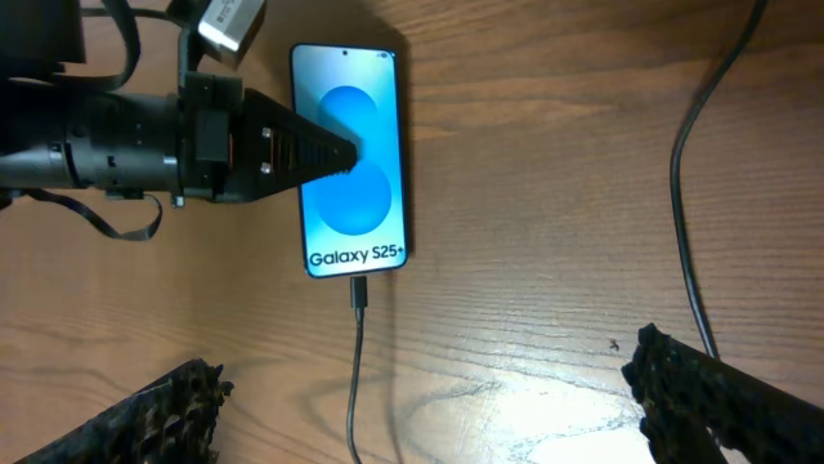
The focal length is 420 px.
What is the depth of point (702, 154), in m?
0.23
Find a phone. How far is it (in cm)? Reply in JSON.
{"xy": [344, 76], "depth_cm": 28.6}
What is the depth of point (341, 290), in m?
0.35
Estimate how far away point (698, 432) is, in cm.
7.3
